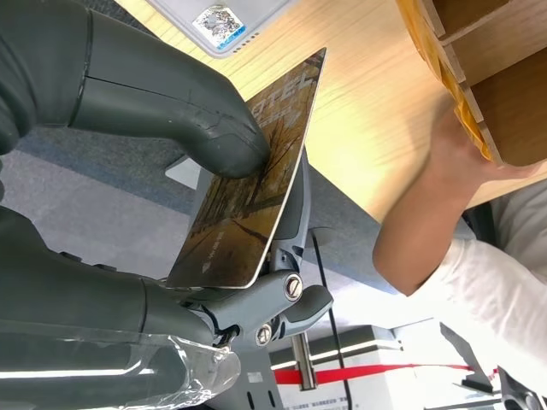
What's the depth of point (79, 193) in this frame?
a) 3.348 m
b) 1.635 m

b

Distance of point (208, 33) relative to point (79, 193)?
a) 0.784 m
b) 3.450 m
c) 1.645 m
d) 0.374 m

c

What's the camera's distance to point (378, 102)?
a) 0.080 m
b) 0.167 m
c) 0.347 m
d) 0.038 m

c

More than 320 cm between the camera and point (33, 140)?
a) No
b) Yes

a

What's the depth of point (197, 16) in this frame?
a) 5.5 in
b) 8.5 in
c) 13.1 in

b

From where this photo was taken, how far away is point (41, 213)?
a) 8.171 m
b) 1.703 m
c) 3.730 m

b

